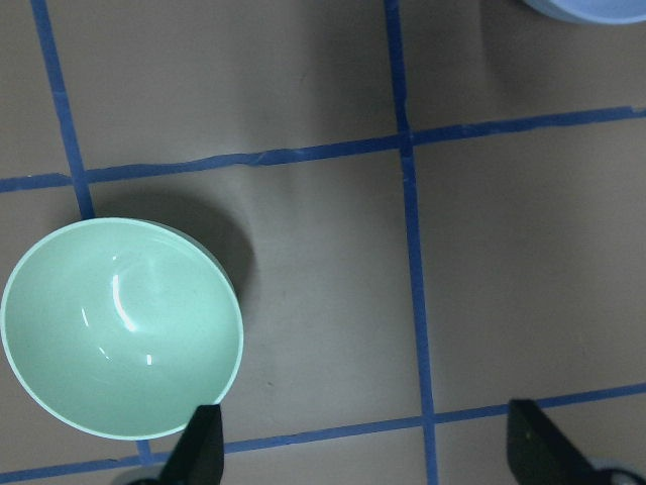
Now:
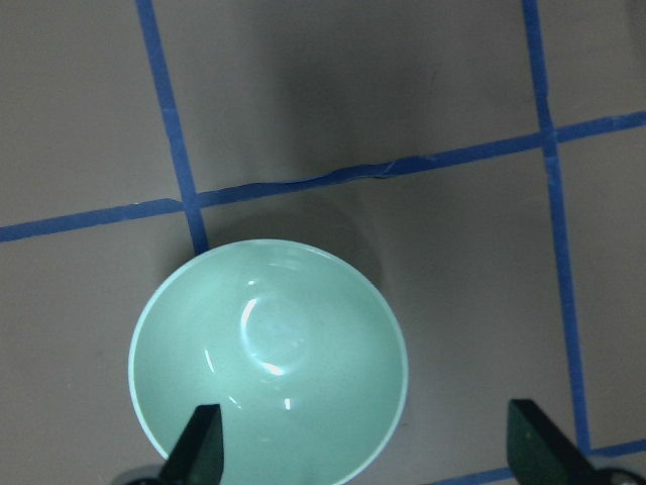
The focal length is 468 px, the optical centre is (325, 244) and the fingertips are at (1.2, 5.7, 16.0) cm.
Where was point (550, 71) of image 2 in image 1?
[409, 80]
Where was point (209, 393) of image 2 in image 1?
[82, 344]
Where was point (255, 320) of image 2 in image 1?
[126, 287]
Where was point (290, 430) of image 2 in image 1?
[149, 381]
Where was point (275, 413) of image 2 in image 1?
[137, 366]
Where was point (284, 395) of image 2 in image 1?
[146, 352]
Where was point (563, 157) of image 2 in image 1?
[418, 158]
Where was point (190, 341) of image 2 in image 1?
[68, 299]
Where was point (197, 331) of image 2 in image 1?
[74, 291]
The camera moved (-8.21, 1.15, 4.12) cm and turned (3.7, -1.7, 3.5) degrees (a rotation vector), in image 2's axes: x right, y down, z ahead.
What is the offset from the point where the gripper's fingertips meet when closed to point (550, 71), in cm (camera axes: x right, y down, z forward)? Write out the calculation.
Same point in image 1: (409, 80)
Lens distortion: small
With the camera's turn undone = (409, 80) rotated by (-3.7, 1.7, -3.5) degrees = (412, 107)
Shift in x = 412 − 550 = -138 px
Pixels from centre = 412 − 325 = 87 px
Depth = (focal length × move right − pixels from centre × move ahead) ÷ shift = (468 × (-8.21) − 87 × 4.12) ÷ (-138) = (-3842.28 − 358.44) ÷ (-138) = -4200.72 ÷ (-138) = 30.4 cm
Right of the camera = (x − centre x) × depth ÷ focal length = (550 − 325) × 30.4 ÷ 468 = 14.6 cm
Down from the camera = (y − centre y) × depth ÷ focal length = (71 − 244) × 30.4 ÷ 468 = -11.2 cm
From the fingertips = (right, down, depth) − fingertips = (14.6, -11.2, 30.4) − (1.2, 5.7, 16.0) = (13.4, -16.9, 14.4) cm
Would the fingertips close on that exact spot? no
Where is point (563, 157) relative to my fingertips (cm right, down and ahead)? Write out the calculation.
Same point in image 1: (418, 158)
Lens distortion: small
With the camera's turn undone = (418, 158) rotated by (-3.7, 1.7, -3.5) degrees = (427, 183)
Shift in x = 427 − 563 = -136 px
Pixels from centre = 427 − 325 = 102 px
Depth = (focal length × move right − pixels from centre × move ahead) ÷ shift = (468 × (-8.21) − 102 × 4.12) ÷ (-136) = (-3842.28 − 420.24) ÷ (-136) = -4262.52 ÷ (-136) = 31.3 cm
Right of the camera = (x − centre x) × depth ÷ focal length = (563 − 325) × 31.3 ÷ 468 = 15.9 cm
Down from the camera = (y − centre y) × depth ÷ focal length = (157 − 244) × 31.3 ÷ 468 = -5.8 cm
From the fingertips = (right, down, depth) − fingertips = (15.9, -5.8, 31.3) − (1.2, 5.7, 16.0) = (14.7, -11.5, 15.3) cm
Would the fingertips close on that exact spot? no
